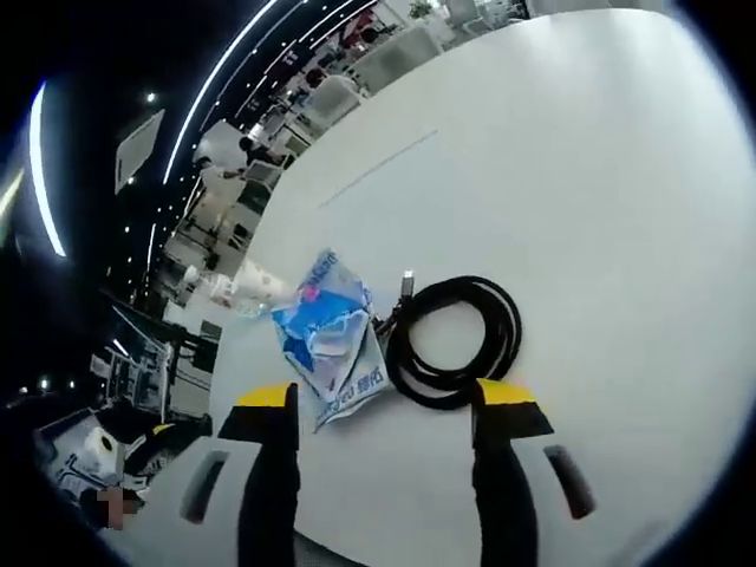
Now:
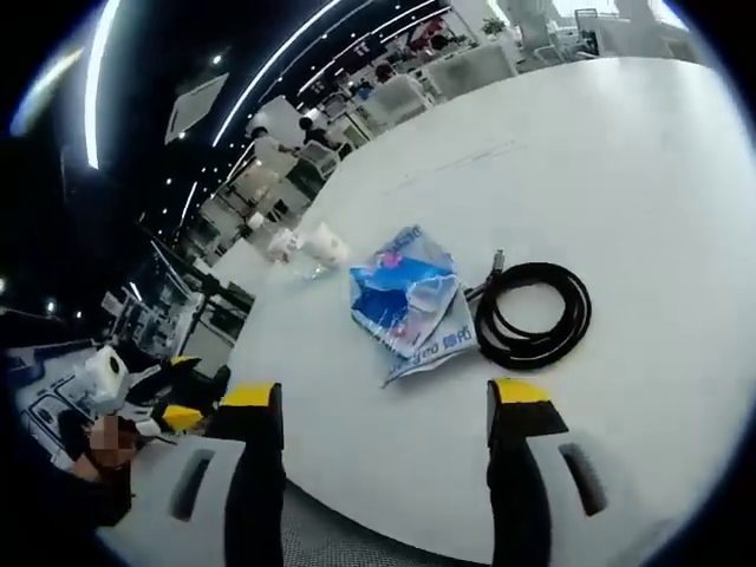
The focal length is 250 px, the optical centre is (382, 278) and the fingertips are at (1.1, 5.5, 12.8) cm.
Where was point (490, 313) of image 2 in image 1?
[405, 346]
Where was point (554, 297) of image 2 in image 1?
[474, 316]
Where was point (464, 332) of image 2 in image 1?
[376, 373]
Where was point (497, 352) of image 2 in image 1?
[413, 392]
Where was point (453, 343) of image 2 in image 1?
[366, 386]
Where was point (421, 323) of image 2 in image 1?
[333, 368]
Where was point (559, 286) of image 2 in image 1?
[478, 303]
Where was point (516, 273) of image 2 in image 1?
[430, 295]
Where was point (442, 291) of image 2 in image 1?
[350, 330]
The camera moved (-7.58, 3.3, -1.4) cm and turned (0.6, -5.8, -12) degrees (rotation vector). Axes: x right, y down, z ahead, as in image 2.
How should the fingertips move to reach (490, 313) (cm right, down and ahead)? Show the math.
In image 1: (405, 346)
Lens distortion: too large to triangulate
Depth: about 21.4 cm
Right of the camera: about 10.0 cm
Down from the camera: about 3.2 cm
From the fingertips = (right, down, depth) - fingertips = (10.0, 3.2, 21.4) - (1.1, 5.5, 12.8) = (8.9, -2.3, 8.6) cm
If I closed now, would that point be between the fingertips? no
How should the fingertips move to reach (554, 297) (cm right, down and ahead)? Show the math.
In image 1: (474, 316)
Lens distortion: too large to triangulate
Depth: about 19.1 cm
Right of the camera: about 15.8 cm
Down from the camera: about 1.7 cm
From the fingertips = (right, down, depth) - fingertips = (15.8, 1.7, 19.1) - (1.1, 5.5, 12.8) = (14.7, -3.8, 6.3) cm
If I closed now, would that point be between the fingertips? no
